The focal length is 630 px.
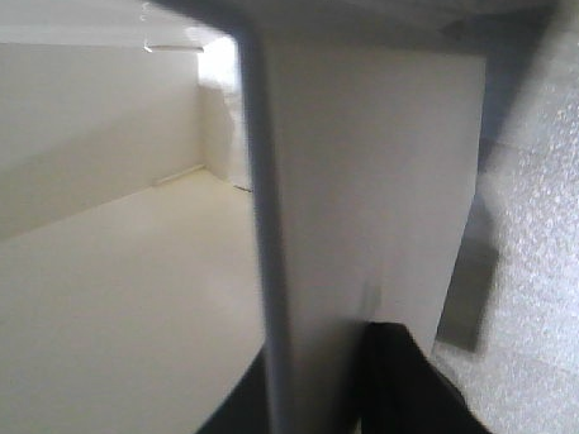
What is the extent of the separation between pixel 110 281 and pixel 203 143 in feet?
1.44

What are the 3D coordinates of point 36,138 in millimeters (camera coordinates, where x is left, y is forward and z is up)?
(204, 528, 64)

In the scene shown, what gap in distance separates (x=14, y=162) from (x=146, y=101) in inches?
10.55

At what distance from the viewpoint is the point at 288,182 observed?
6.6 centimetres

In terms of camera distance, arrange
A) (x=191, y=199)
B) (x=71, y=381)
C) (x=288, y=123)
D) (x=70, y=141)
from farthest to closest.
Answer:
(x=191, y=199) > (x=70, y=141) > (x=71, y=381) > (x=288, y=123)

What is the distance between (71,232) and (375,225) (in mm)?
534

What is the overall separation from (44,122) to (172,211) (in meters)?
0.25

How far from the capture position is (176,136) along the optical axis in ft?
2.88

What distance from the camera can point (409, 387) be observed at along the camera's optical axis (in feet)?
0.30

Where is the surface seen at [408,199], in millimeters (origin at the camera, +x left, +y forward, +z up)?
(-26, 137, 4)

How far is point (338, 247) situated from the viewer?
10.2cm

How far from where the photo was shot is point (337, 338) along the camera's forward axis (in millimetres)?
107

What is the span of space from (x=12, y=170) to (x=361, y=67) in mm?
476

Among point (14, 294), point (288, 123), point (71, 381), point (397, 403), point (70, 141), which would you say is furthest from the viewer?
point (70, 141)

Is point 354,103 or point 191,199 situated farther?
point 191,199

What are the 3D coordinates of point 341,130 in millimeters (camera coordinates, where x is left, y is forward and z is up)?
(-7, 80, 11)

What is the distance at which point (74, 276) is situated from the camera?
0.48 m

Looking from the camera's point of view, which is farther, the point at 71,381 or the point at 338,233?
the point at 71,381

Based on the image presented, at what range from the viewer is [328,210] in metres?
0.08

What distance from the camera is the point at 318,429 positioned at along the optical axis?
0.10 meters

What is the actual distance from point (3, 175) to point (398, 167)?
0.45 meters

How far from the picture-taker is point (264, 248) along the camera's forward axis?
7.2cm

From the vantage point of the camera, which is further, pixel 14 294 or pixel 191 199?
pixel 191 199
